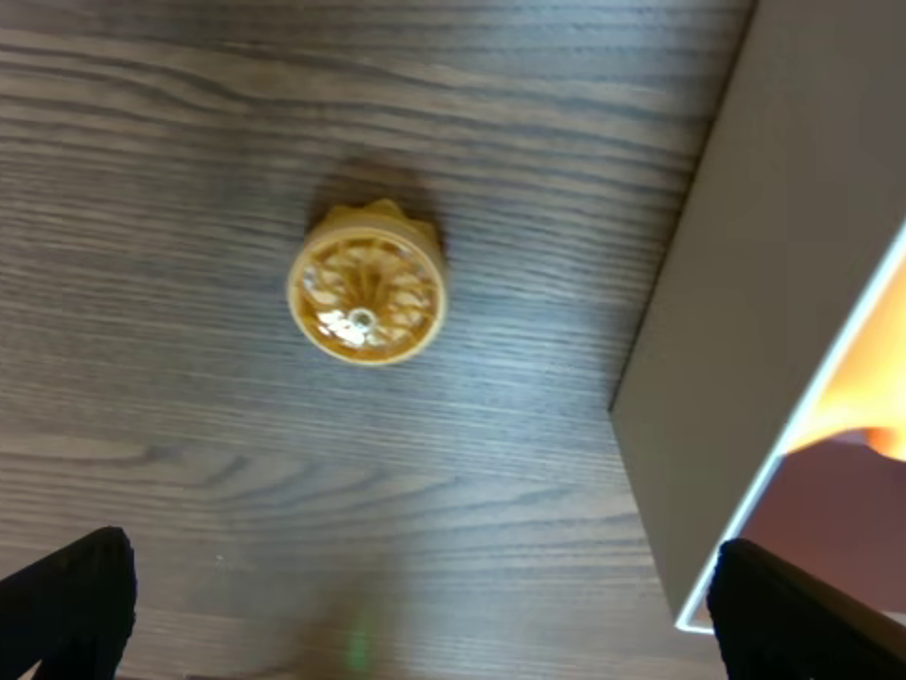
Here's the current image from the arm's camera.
Prompt: How wide do my fingers need to spread to hold the yellow wheel near (369, 272)? I need it in centimeters. Roughly is fine. Return JSON.
Response: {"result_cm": 5}

Prompt: How far is the yellow wheel near (369, 272) from where the picture was taken? I need it in centimeters. Roughly is fine. Return JSON.
Response: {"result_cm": 19}

